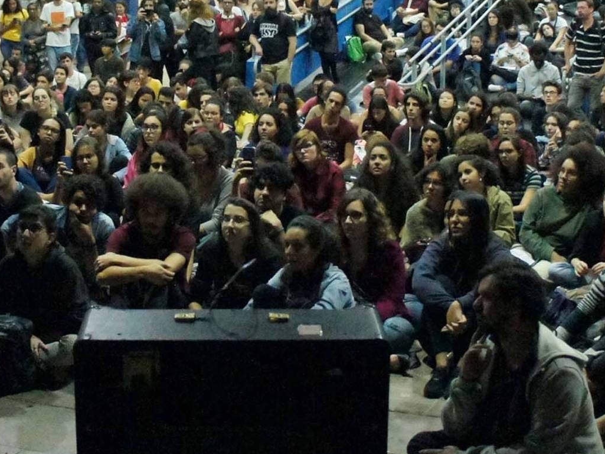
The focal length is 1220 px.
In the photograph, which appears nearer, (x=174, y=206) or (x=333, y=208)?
(x=174, y=206)

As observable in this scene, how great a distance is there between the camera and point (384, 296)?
6.05 metres

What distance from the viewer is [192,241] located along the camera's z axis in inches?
247

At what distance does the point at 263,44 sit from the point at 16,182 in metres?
6.48

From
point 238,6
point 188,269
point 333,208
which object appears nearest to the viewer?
point 188,269

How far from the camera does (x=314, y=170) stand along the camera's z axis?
768cm

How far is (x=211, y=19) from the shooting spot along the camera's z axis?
1348 cm

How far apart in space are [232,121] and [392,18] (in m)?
5.28

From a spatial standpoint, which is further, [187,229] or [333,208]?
[333,208]

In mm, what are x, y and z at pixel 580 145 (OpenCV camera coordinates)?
(1596, -464, 6889)

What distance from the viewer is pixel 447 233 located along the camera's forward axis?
243 inches

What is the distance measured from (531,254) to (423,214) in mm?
665

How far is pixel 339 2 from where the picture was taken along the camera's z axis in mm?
15461

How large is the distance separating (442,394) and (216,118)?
3.93m

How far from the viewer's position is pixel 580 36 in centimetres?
1167

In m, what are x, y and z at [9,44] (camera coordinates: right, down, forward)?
(-3.73, -2.33, 15.75)

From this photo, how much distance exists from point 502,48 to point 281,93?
10.6ft

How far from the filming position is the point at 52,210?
6.26 meters

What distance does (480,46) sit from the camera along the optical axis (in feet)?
40.8

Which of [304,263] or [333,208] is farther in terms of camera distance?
[333,208]

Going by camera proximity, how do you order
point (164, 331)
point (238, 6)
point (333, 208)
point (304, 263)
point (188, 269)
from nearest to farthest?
1. point (164, 331)
2. point (304, 263)
3. point (188, 269)
4. point (333, 208)
5. point (238, 6)

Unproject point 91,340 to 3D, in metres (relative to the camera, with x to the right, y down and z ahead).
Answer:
(-0.56, 0.30, 3.33)

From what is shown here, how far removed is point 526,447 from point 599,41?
7.97 metres
